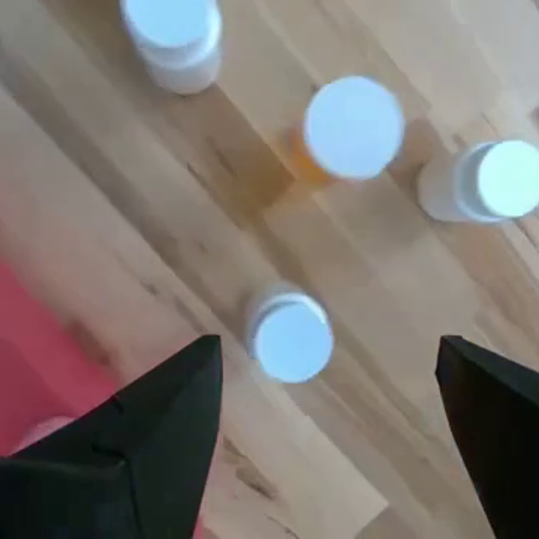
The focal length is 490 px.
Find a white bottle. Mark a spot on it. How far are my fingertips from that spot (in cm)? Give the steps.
Where the fingertips would meet: pixel (339, 352), depth ≈ 10.9 cm
White bottle: pixel (174, 27), depth ≈ 19.9 cm
Ahead = object depth − fingertip depth = 19.9 − 10.9 = 9.0 cm
Right of the fingertips ≈ -5.9 cm
Down from the fingertips ≈ -11.8 cm
Total distance = √(ahead² + right² + down²) = √(9.0² + (-5.9)² + (-11.8)²) = 16.0 cm
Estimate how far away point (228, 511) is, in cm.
29.5
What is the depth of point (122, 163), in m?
0.267
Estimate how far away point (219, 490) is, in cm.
29.3
